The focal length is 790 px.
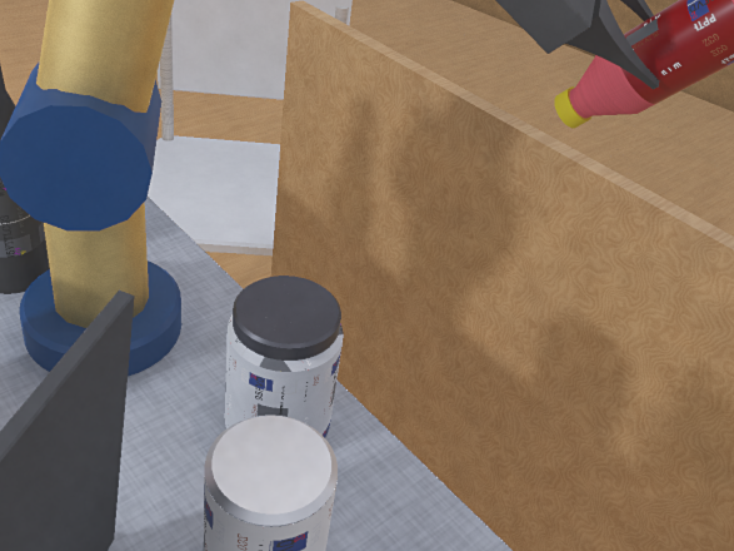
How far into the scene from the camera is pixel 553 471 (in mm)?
935

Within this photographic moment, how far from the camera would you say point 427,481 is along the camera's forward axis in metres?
0.580

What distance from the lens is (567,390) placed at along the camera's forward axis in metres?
0.873

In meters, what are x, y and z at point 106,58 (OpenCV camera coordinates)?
(-0.160, -0.133, 0.473)

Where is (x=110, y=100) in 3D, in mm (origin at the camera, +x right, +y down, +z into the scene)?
(-163, -111, 492)

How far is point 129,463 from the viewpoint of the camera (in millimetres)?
557

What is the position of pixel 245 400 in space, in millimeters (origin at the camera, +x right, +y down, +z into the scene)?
(-83, 85, 540)

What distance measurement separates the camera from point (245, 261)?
7.436ft

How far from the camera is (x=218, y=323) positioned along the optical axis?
679 millimetres

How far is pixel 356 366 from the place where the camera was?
1.182 meters

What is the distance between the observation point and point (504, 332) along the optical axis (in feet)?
3.006

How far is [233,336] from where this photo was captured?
529 mm
